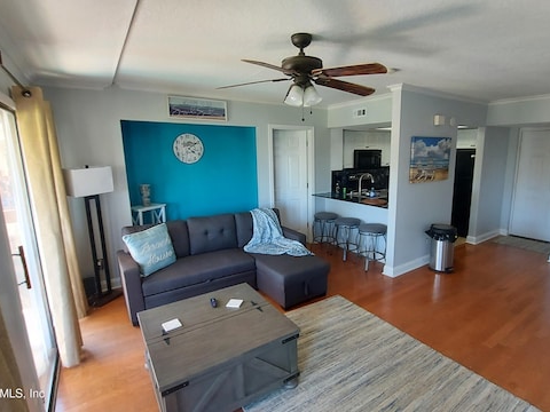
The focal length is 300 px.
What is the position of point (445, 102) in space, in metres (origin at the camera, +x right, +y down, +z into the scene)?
(2.32, -1.41, 3.91)

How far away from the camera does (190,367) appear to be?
6.02ft

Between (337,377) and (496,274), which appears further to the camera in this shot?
(496,274)

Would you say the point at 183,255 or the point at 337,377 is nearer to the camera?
the point at 337,377

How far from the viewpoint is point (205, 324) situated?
223 centimetres

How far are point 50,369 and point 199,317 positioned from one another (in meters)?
1.22

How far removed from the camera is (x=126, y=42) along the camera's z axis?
2.21 m

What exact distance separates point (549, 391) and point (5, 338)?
10.0 ft

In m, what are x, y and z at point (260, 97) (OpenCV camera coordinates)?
(-0.18, -1.50, 4.24)

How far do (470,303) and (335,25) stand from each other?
122 inches

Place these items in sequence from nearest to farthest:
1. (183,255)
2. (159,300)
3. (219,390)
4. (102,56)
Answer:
(219,390), (102,56), (159,300), (183,255)

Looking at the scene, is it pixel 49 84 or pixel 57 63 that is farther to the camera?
pixel 49 84

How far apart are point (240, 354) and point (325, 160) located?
397cm

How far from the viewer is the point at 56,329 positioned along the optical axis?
8.28 ft

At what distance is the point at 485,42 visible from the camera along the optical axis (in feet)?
6.54

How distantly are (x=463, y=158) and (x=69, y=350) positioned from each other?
6021mm

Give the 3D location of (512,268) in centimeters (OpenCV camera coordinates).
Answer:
(336, 88, 397)

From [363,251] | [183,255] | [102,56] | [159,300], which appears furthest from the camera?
[363,251]

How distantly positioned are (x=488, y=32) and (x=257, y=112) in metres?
3.12

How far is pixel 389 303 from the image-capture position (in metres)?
3.22

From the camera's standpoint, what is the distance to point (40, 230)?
2487mm

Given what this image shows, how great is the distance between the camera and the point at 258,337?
6.76ft

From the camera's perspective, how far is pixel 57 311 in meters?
2.52
